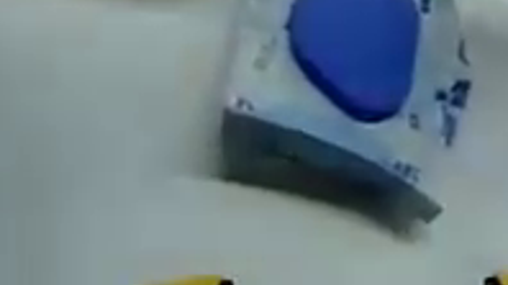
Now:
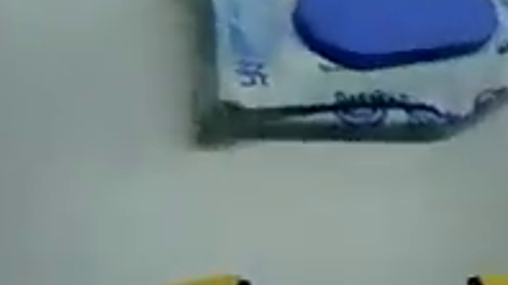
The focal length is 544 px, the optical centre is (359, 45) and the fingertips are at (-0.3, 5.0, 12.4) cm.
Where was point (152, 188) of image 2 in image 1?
[149, 213]
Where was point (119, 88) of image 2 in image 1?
[125, 131]
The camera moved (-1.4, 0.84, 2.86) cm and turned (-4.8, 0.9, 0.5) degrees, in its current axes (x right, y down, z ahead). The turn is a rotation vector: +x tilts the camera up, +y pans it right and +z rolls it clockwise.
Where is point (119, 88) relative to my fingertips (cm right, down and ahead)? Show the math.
Same point in image 1: (125, 131)
Lens distortion: too large to triangulate
Depth by eye ≈ 18.6 cm
Right of the camera ≈ -8.8 cm
Down from the camera ≈ 1.6 cm
From the fingertips = (right, down, depth) − fingertips = (-8.8, 1.6, 18.6) − (-0.3, 5.0, 12.4) = (-8.5, -3.4, 6.2) cm
Would closing now pinch that exact spot? no
